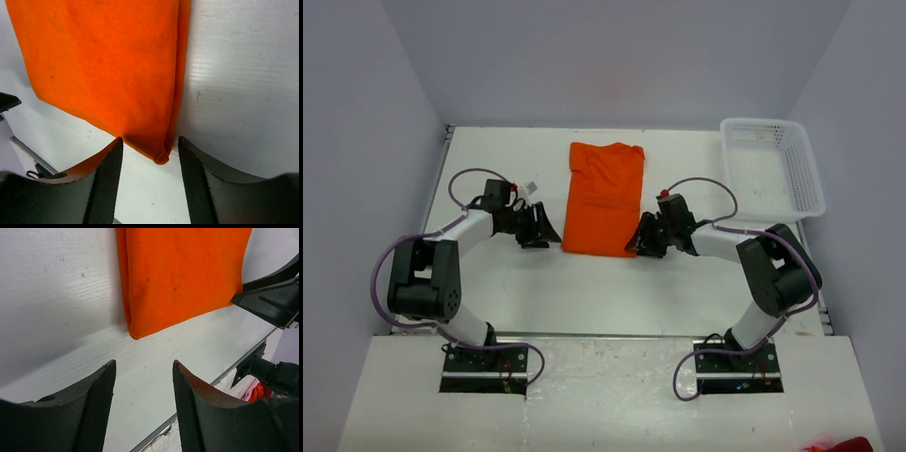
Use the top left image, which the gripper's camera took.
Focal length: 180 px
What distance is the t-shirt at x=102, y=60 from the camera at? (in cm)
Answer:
14.1 centimeters, roughly.
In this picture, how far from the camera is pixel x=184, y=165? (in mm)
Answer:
Close to 134 millimeters.
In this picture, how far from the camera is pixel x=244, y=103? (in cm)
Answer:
The depth is 10.6 centimeters.
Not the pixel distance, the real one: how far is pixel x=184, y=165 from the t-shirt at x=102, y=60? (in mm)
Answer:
Looks like 100 millimeters.
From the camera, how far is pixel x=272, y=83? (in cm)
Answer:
9.3 centimeters or so.
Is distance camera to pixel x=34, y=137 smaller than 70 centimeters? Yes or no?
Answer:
yes
